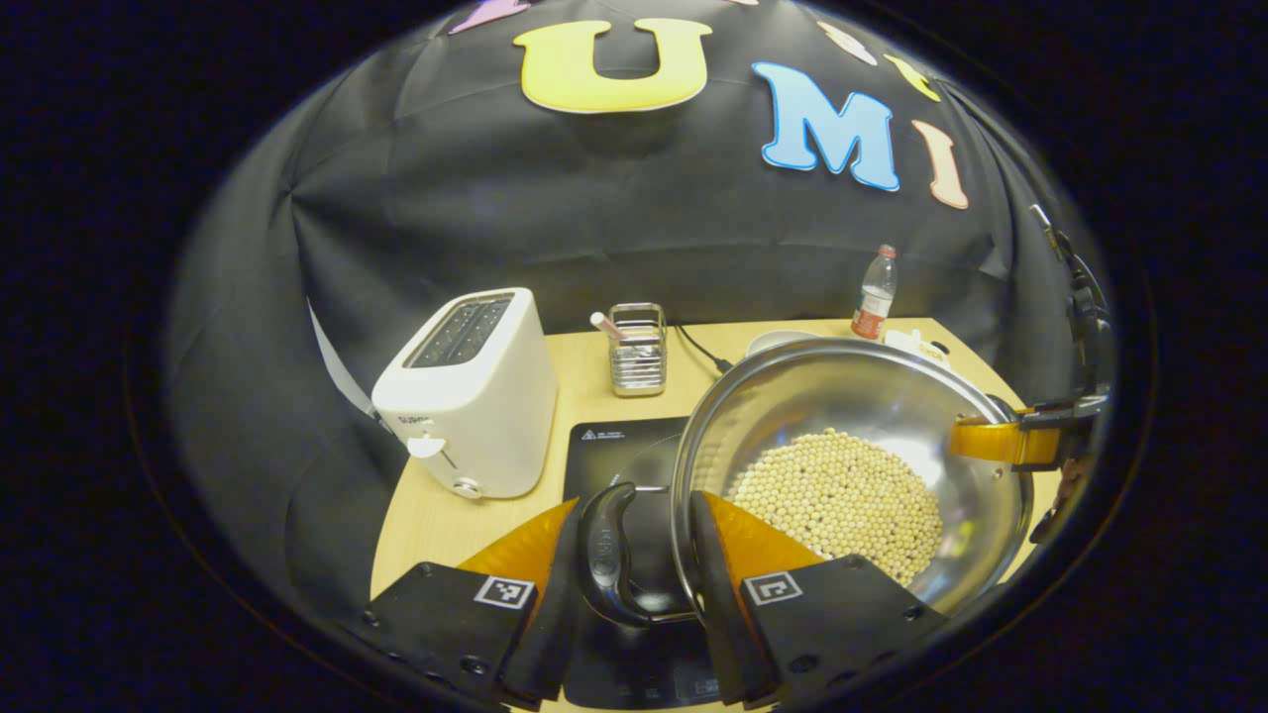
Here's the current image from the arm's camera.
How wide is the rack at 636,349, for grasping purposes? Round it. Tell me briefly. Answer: The breadth of the rack at 636,349 is about 0.08 m.
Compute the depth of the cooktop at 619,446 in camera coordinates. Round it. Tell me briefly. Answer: The cooktop at 619,446 sits 0.31 m from the camera.
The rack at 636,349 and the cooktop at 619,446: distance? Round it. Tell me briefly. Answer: The straight-line distance between the rack at 636,349 and the cooktop at 619,446 is 0.18 m.
